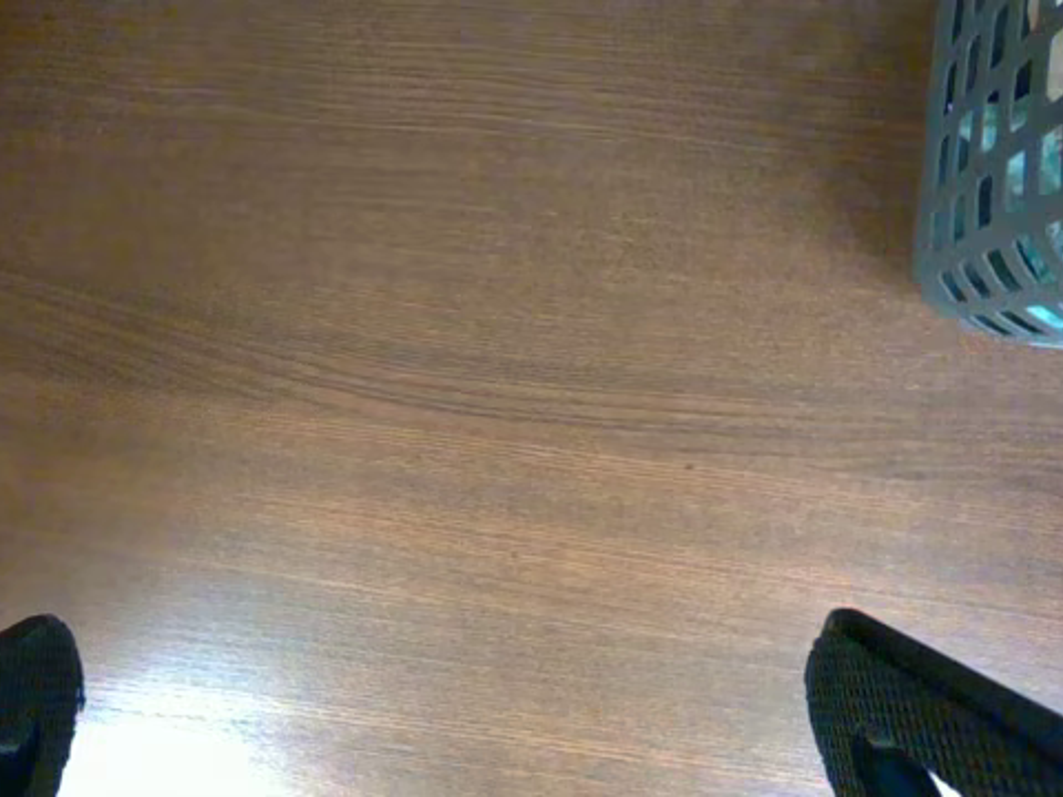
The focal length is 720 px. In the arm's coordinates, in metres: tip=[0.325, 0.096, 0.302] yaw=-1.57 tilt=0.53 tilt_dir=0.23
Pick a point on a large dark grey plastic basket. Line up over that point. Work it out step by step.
Large dark grey plastic basket: at (1044, 211)
Spot straight below the gripper: (536, 493)
Offset right in the image ≈ 0.178 m
Offset up in the image ≈ 0.108 m
Image right, in the arm's axes = (cos(yaw), sin(yaw)) = (cos(-1.57), sin(-1.57)) = (0.001, -1.000)
Image up, in the arm's axes = (-sin(yaw), cos(yaw)) = (1.000, 0.001)
Move = offset right × image right + offset up × image up = 0.178 × (0.001, -1.000) + 0.108 × (1.000, 0.001) = (0.108, -0.178) m
New position = tip + move = (0.325, 0.096) + (0.108, -0.178) = (0.433, -0.082) m
Length of the move = √(0.108² + (-0.178)²) = 0.208 m
Lined up before moving (within 0.02 m)? 0.208 ≥ 0.02, so no
